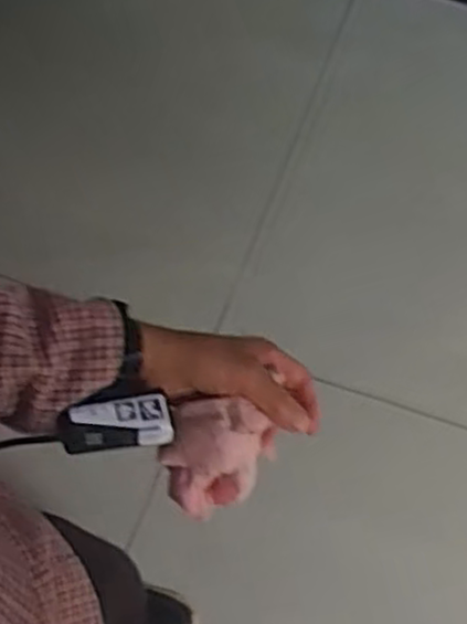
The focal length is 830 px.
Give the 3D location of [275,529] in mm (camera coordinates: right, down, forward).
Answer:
(70, 367, 1367)

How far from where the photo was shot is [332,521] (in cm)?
135.8

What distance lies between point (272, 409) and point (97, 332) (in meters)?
0.13

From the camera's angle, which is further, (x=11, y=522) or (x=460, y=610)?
(x=460, y=610)

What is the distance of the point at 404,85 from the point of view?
1.75 m

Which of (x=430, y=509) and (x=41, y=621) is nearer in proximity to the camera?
(x=41, y=621)

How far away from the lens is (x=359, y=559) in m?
1.34

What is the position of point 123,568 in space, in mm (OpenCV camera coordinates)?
(-129, 298, 952)

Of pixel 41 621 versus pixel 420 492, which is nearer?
pixel 41 621

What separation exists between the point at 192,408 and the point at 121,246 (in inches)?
53.44

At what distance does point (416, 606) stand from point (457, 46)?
108.8 cm

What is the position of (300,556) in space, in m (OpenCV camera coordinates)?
(0.111, 0.408, 1.347)

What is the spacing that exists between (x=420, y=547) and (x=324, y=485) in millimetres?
190

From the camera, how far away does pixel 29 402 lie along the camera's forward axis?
1.758 feet

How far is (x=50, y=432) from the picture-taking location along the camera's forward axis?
0.55m

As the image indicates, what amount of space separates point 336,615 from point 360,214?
90.8cm

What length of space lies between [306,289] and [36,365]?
1.27 m

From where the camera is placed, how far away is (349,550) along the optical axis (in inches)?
52.80

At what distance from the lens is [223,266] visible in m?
1.86

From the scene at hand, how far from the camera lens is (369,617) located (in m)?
1.31

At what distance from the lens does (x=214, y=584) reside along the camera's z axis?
1.34 m
